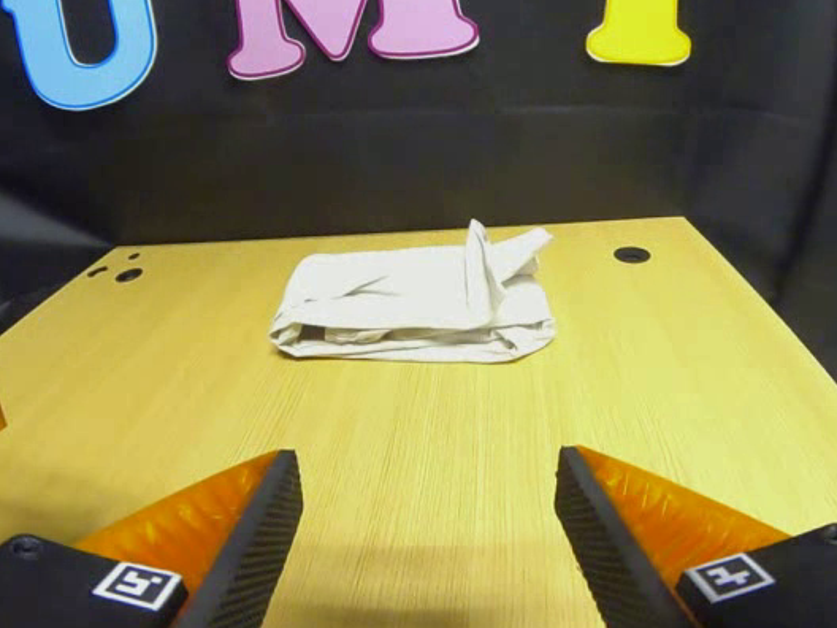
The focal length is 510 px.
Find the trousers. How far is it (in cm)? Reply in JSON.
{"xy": [420, 303], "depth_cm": 57.3}
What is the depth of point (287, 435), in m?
0.452
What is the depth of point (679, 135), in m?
0.726
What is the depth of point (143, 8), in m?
0.598
